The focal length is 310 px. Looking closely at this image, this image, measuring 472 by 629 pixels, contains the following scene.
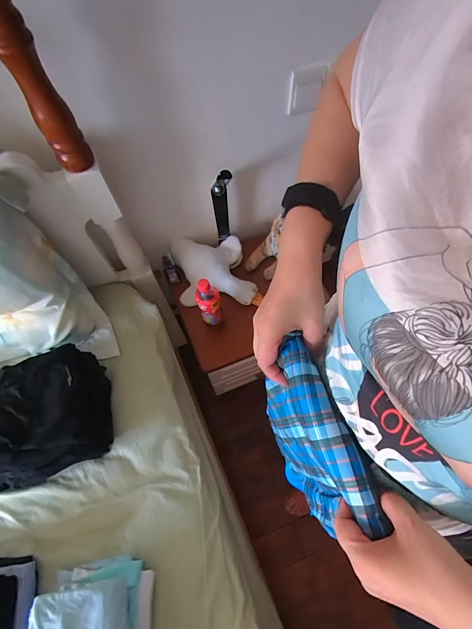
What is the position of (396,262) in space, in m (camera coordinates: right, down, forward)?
(0.091, -0.027, 0.174)

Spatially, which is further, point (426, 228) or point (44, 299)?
point (44, 299)

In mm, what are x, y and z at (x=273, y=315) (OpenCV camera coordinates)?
(39, 6, 309)

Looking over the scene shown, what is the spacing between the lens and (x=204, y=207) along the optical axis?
0.91 m

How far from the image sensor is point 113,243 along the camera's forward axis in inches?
31.44

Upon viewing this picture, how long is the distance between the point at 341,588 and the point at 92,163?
1.35 m

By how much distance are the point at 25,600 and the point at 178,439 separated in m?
0.39

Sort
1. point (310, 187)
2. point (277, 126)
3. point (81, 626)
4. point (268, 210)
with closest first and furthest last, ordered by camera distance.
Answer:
1. point (310, 187)
2. point (81, 626)
3. point (277, 126)
4. point (268, 210)

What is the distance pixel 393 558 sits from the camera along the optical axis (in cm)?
20.7

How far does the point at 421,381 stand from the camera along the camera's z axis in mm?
163

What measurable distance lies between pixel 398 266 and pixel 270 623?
2.395 feet

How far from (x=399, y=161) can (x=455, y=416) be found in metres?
0.14

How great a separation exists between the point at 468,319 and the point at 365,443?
0.530ft

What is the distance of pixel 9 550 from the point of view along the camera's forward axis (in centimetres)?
57.1

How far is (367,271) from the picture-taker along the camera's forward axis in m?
0.19

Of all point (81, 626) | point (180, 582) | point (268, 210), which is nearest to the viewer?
point (81, 626)

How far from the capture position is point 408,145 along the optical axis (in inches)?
7.05

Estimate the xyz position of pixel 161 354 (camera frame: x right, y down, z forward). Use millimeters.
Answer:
(-191, 117, 815)

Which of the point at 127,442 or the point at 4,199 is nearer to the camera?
the point at 4,199

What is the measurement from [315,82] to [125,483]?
97.9 centimetres

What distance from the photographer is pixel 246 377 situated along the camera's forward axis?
1091mm

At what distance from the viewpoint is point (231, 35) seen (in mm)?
582

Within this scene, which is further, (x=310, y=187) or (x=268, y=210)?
(x=268, y=210)
